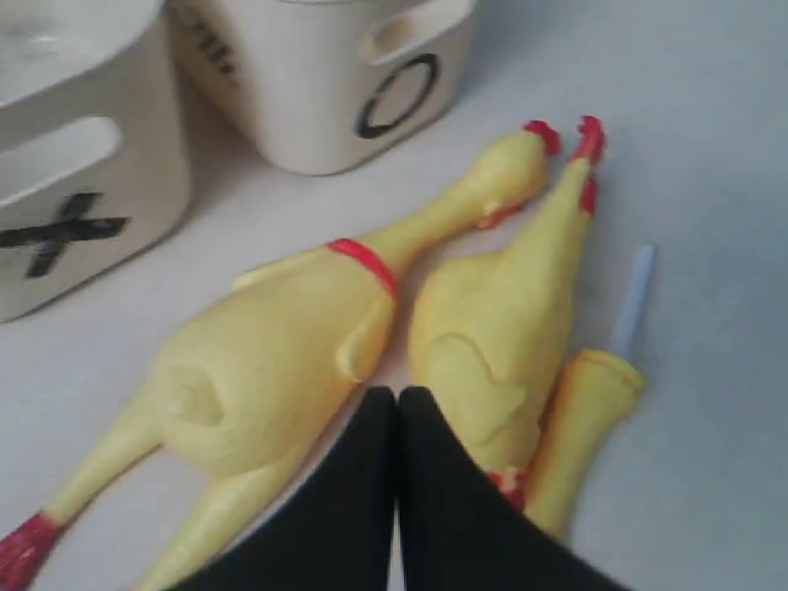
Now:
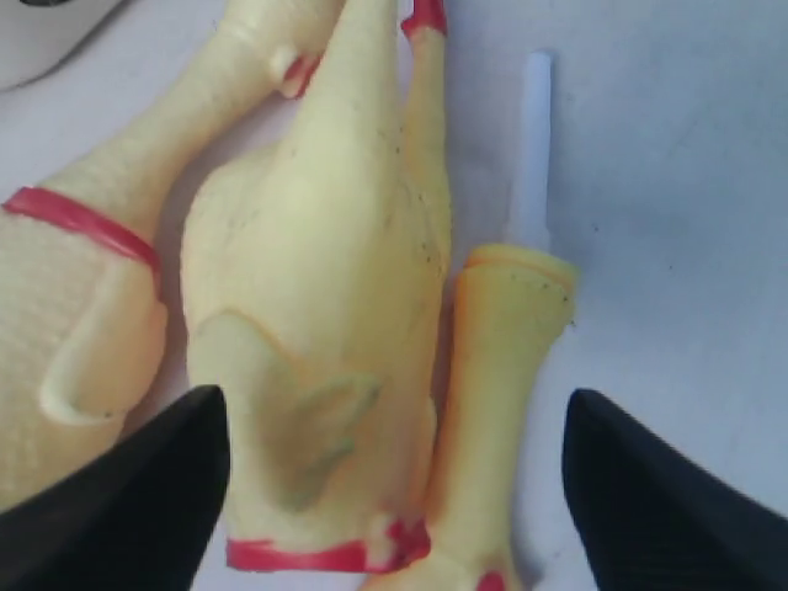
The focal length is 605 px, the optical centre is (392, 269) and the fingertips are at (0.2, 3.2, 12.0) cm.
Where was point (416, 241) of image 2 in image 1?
[557, 331]
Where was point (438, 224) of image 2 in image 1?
[565, 327]
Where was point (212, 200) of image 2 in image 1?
[452, 275]
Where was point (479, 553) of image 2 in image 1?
[548, 526]
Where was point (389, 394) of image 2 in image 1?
[529, 408]
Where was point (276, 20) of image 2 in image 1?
[498, 185]
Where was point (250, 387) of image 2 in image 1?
[466, 377]
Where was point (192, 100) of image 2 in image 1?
[443, 215]
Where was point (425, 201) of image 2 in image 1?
[562, 311]
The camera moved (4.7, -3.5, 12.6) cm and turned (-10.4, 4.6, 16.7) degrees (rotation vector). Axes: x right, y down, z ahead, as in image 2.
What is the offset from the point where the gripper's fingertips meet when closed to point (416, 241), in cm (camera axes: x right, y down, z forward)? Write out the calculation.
Match in image 1: (557, 331)
Lens distortion: small
With the camera's turn undone = (557, 331) rotated by (10.4, -4.6, -16.7) degrees = (502, 180)
Disparity in x = 502 - 416 = 86 px
Pixels from centre = 502 - 392 = 110 px
Depth = (focal length · move right - pixels from centre · move ahead) / disparity = (605 · 4.7 - 110 · 12.6) / 86 = (2843.5 - 1386) / 86 = 1457.5 / 86 = 16.9 cm
Right of the camera = (x - centre x) · depth / focal length = (416 - 392) · 16.9 / 605 = 0.7 cm
Down from the camera = (y - centre y) · depth / focal length = (241 - 269) · 16.9 / 605 = -0.8 cm
From the fingertips = (right, down, depth) - fingertips = (0.7, -0.8, 16.9) - (0.2, 3.2, 12.0) = (0.5, -4.0, 4.9) cm
Between the fingers? no
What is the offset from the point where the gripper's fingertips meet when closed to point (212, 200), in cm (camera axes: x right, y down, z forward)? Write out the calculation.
Match in image 1: (452, 275)
Lens distortion: small
With the camera's turn undone = (452, 275) rotated by (10.4, -4.6, -16.7) degrees = (387, 155)
Disparity in x = 387 - 212 = 175 px
Pixels from centre = 387 - 392 = -5 px
Depth = (focal length · move right - pixels from centre · move ahead) / disparity = (605 · 4.7 - (-5) · 12.6) / 175 = (2843.5 - (-63)) / 175 = 2906.5 / 175 = 16.6 cm
Right of the camera = (x - centre x) · depth / focal length = (212 - 392) · 16.6 / 605 = -4.9 cm
Down from the camera = (y - centre y) · depth / focal length = (200 - 269) · 16.6 / 605 = -1.9 cm
From the fingertips = (right, down, depth) - fingertips = (-4.9, -1.9, 16.6) - (0.2, 3.2, 12.0) = (-5.1, -5.1, 4.6) cm
Between the fingers? no
